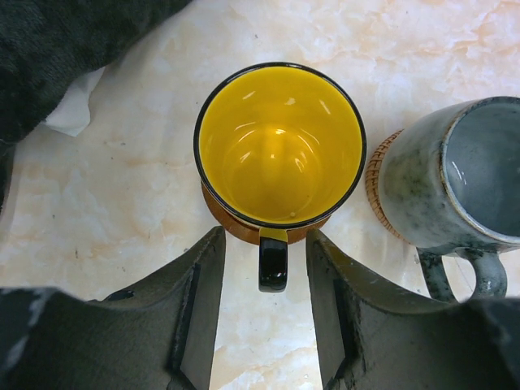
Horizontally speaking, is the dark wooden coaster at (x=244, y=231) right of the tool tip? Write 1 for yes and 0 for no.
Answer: 0
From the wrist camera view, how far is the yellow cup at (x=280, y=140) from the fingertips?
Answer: 9.7 centimetres
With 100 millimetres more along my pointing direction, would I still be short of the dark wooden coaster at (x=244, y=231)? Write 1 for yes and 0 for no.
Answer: 0
